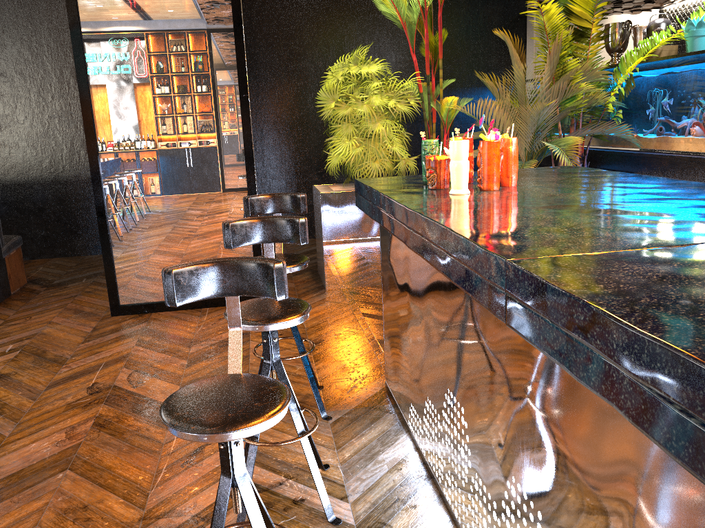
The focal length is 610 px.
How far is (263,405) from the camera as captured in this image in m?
1.47

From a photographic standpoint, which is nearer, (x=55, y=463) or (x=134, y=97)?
(x=55, y=463)

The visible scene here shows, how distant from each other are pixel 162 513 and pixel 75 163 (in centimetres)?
592

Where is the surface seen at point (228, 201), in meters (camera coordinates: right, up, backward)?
(-1.01, 0.51, -4.94)

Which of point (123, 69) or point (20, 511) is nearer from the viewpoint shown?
point (20, 511)

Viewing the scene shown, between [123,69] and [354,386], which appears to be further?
[123,69]

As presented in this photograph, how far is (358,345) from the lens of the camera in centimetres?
407

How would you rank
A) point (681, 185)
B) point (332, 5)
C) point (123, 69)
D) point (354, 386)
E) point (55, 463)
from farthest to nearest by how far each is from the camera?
point (332, 5), point (123, 69), point (354, 386), point (55, 463), point (681, 185)

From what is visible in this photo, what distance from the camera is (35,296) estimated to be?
572 cm

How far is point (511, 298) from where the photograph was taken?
1.26 m

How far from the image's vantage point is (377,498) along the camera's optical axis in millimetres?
2417

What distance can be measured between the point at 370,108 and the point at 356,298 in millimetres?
1575

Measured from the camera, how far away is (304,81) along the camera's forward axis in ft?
24.5

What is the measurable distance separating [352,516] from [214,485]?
631 millimetres

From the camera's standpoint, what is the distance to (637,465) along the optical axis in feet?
3.48

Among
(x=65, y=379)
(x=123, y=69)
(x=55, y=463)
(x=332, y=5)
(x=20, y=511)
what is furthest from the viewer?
(x=332, y=5)

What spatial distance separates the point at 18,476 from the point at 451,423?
1.94m

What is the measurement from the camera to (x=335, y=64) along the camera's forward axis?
542 centimetres

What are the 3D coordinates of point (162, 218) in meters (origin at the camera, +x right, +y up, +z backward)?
(-1.52, 0.37, -4.90)

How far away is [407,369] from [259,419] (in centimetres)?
150

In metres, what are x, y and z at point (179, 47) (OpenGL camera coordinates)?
(-1.31, 1.65, -4.64)

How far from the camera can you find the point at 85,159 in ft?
23.8

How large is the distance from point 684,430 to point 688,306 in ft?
0.79
